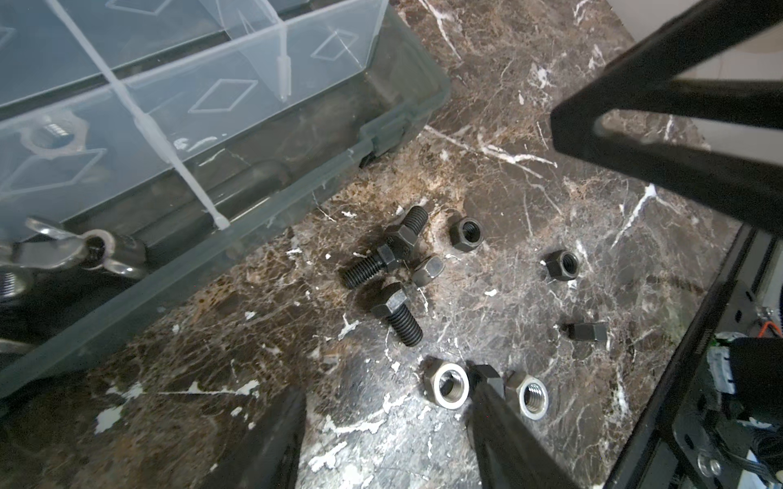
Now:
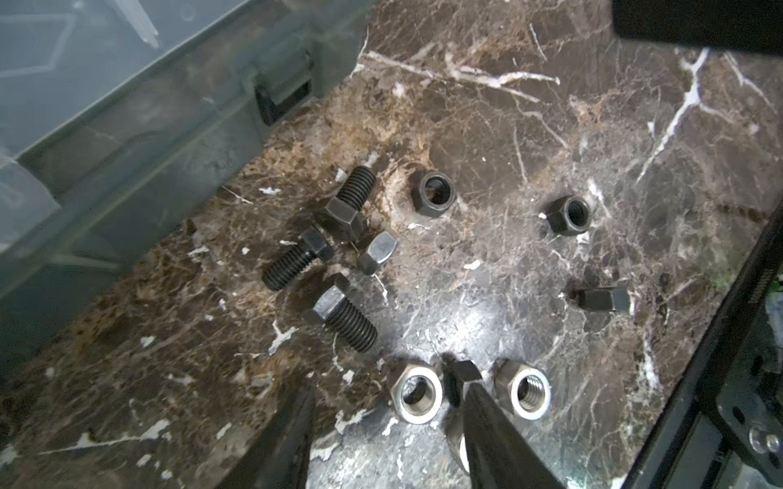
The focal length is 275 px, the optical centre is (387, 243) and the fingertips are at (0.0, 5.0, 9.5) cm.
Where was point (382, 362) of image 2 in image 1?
[421, 359]
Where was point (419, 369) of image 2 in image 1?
[452, 365]
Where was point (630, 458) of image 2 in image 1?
[607, 469]
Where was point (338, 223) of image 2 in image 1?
[404, 245]
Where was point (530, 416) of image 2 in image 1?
[533, 416]
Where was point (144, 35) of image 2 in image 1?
[283, 94]
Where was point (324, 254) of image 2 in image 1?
[391, 266]
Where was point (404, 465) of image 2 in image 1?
[433, 447]
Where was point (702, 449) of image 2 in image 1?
[662, 471]
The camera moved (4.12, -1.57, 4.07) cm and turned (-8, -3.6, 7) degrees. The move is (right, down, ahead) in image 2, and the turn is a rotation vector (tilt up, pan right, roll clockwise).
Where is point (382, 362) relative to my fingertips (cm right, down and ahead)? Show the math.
In image 1: (421, 359)
Lens distortion: small
Corrected for the turn = (421, 359) rotated by (8, 3.6, -7) degrees = (448, 311)
Parallax in x = 448 - 382 = 66 px
Pixels from centre = 448 - 387 = 61 px
Depth = (focal length · move right - pixels from centre · move ahead) / parallax = (275 · 4.12 - 61 · 4.07) / 66 = (1133 - 248.27) / 66 = 884.73 / 66 = 13.4 cm
Right of the camera ≈ -0.2 cm
Down from the camera ≈ 5.5 cm
From the fingertips = (right, down, depth) - fingertips = (-0.2, 5.5, 13.4) - (0.0, 5.0, 9.5) = (-0.2, 0.5, 3.9) cm
Would the fingertips close on that exact spot? no
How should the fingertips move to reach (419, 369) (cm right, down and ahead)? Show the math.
In image 1: (452, 365)
Lens distortion: small
Corrected for the turn = (452, 365) rotated by (8, 3.6, -7) degrees = (479, 314)
Parallax in x = 479 - 419 = 60 px
Pixels from centre = 479 - 387 = 92 px
Depth = (focal length · move right - pixels from centre · move ahead) / parallax = (275 · 4.12 - 92 · 4.07) / 60 = (1133 - 374.44) / 60 = 758.56 / 60 = 12.6 cm
Right of the camera ≈ 1.4 cm
Down from the camera ≈ 5.4 cm
From the fingertips = (right, down, depth) - fingertips = (1.4, 5.4, 12.6) - (0.0, 5.0, 9.5) = (1.4, 0.4, 3.1) cm
Would the fingertips close on that exact spot? no
